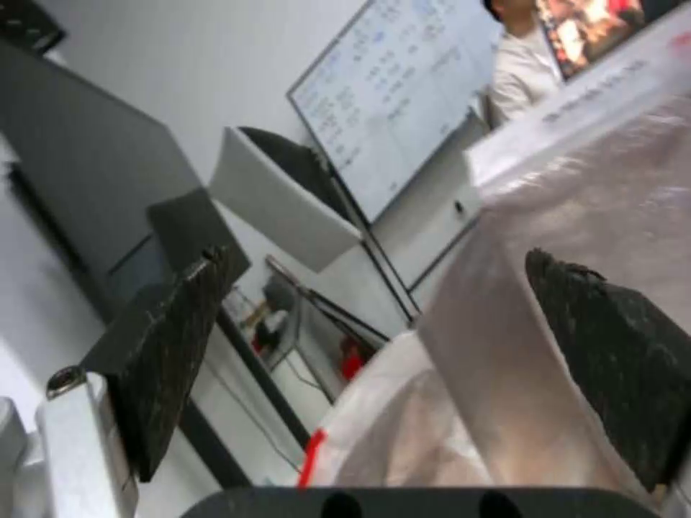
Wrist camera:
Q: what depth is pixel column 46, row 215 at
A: 0.69 metres
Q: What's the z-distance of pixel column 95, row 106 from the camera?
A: 0.92 metres
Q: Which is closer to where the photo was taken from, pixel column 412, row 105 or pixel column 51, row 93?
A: pixel column 51, row 93
